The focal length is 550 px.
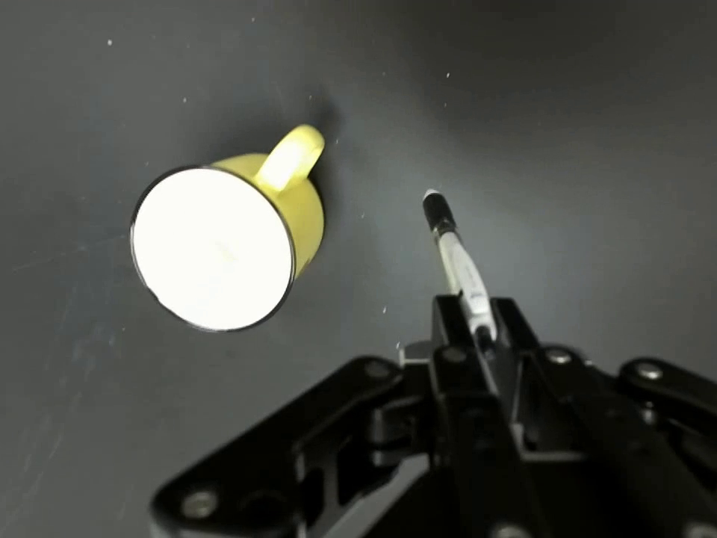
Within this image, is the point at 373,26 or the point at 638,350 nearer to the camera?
the point at 373,26

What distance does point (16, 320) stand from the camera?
1.509ft

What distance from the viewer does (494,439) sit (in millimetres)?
91

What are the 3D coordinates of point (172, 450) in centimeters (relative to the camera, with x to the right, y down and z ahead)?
(-15.9, 15.6, 47.5)

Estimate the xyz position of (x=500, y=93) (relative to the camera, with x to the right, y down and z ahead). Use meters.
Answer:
(0.086, -0.106, 0.329)

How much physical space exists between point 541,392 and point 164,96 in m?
0.336

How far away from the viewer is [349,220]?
1.229 ft

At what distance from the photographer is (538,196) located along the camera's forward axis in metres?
0.345

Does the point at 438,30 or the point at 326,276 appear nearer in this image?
the point at 438,30

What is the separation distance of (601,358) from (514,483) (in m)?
0.329

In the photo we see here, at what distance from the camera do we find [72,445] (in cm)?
49.5

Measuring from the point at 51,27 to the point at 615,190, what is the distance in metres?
0.380

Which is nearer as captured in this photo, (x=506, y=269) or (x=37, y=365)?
(x=506, y=269)

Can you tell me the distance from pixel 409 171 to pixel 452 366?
0.815ft

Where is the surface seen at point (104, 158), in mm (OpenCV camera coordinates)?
(-180, -78, 396)

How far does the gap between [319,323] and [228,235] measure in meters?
0.123

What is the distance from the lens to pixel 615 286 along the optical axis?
354mm

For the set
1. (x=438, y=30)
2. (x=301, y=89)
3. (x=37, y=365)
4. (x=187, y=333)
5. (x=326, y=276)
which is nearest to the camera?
(x=438, y=30)

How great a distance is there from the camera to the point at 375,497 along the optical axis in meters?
0.119

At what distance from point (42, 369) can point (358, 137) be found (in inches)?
13.25

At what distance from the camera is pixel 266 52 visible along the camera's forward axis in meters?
0.348

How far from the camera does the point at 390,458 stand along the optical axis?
0.123 meters

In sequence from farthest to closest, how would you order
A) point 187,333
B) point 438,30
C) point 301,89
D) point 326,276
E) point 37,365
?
1. point 37,365
2. point 187,333
3. point 326,276
4. point 301,89
5. point 438,30
